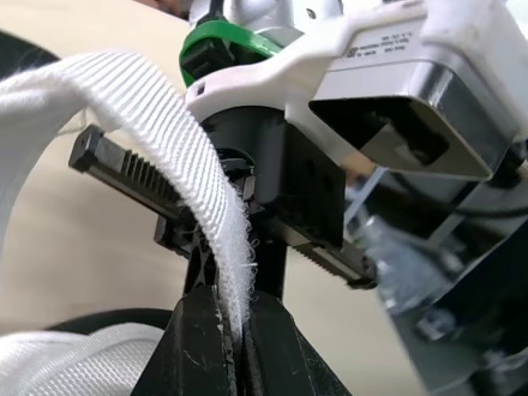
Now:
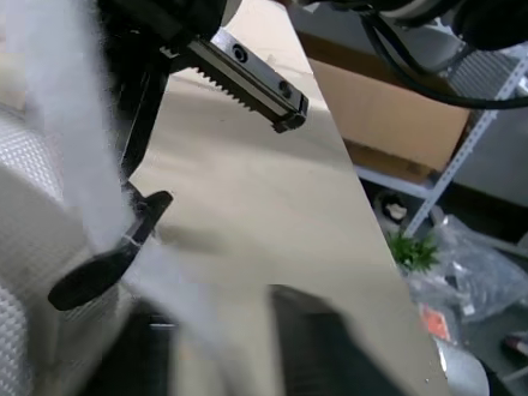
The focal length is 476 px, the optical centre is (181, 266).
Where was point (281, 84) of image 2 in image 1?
[362, 260]
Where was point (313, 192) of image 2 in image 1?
[344, 304]
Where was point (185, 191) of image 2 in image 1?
hidden
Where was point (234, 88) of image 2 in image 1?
[325, 263]
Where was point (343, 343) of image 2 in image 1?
on the gripper
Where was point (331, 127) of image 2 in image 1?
hidden
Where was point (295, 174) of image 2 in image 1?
[325, 284]
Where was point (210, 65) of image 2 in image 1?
[312, 256]
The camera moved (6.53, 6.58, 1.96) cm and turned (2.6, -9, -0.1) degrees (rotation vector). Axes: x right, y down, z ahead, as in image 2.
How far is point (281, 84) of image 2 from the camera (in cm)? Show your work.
In image 1: (362, 260)
Lens distortion: small
With the camera's turn undone = (362, 260) rotated by (-2.6, 9, 0.1) degrees = (454, 282)
Disparity in y = 282 − 84 = 198 px
Pixels from centre = 282 − 266 = 16 px
Depth = (focal length × move down − pixels from centre × move ahead) ÷ disparity = (476 × 6.58 − 16 × 1.96) ÷ 198 = (3132.08 − 31.36) ÷ 198 = 3100.72 ÷ 198 = 15.7 cm
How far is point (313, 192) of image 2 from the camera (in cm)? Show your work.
In image 1: (344, 304)
Lens distortion: small
With the camera's turn undone = (344, 304) rotated by (-2.6, 9, 0.1) degrees = (434, 330)
Disparity in y = 330 − 192 = 138 px
Pixels from centre = 330 − 266 = 64 px
Depth = (focal length × move down − pixels from centre × move ahead) ÷ disparity = (476 × 6.58 − 64 × 1.96) ÷ 138 = (3132.08 − 125.44) ÷ 138 = 3006.64 ÷ 138 = 21.8 cm
